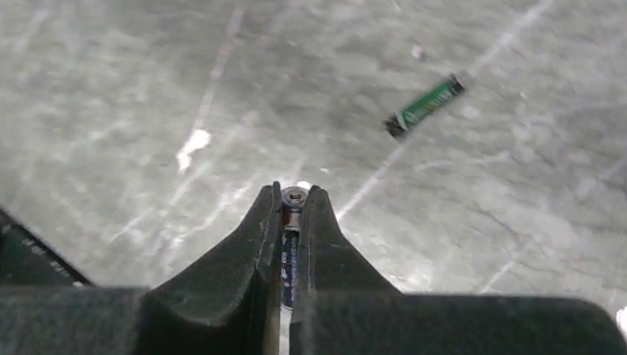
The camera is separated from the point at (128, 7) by 36.2 cm.
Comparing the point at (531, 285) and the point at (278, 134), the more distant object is the point at (278, 134).
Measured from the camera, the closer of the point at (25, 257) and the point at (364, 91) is the point at (364, 91).
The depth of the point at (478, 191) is 25.6 cm.
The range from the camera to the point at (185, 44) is 33.9 cm.
